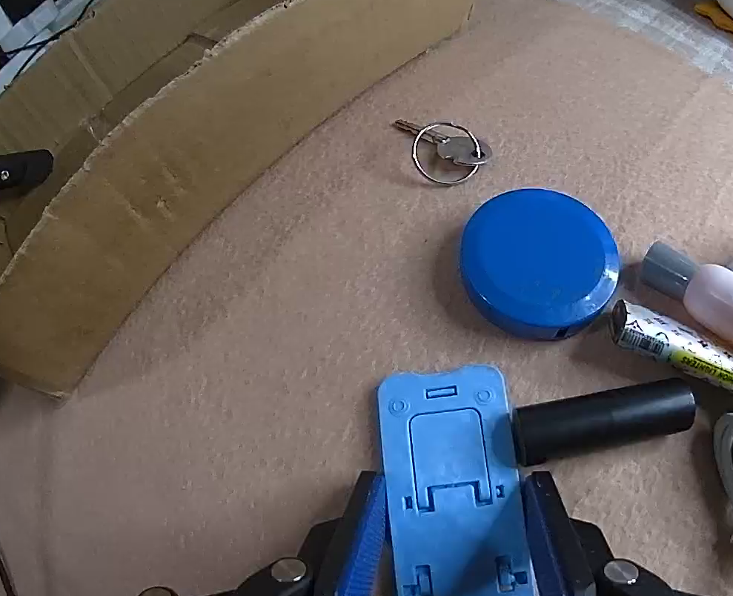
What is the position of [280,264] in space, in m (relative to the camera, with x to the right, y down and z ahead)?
(-0.030, -0.012, 0.159)

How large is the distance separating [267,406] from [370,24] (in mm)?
144

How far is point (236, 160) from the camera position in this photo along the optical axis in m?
0.158

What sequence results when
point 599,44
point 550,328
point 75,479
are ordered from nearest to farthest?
point 550,328, point 75,479, point 599,44

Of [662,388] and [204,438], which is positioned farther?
[204,438]

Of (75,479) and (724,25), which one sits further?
(724,25)

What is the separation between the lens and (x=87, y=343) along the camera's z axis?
5.84 inches

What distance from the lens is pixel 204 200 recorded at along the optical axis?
0.159 metres

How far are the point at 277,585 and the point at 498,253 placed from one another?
10.5 cm

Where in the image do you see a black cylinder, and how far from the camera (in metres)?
[604,420], 0.104 metres

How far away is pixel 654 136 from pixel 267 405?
184 millimetres

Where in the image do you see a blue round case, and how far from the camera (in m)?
[539, 265], 0.127 m

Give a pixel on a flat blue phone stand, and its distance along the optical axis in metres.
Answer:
(452, 505), 0.109 metres

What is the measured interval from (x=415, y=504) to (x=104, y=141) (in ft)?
0.437

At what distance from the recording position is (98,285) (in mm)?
138

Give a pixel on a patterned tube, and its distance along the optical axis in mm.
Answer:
[697,361], 101 mm

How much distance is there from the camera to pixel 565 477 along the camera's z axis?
0.367ft

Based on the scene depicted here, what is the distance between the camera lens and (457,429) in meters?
0.118

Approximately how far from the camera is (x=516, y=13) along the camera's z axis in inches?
8.22

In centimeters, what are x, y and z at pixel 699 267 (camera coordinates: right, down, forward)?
(10.1, -1.3, 11.4)

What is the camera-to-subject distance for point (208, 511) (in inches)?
5.04
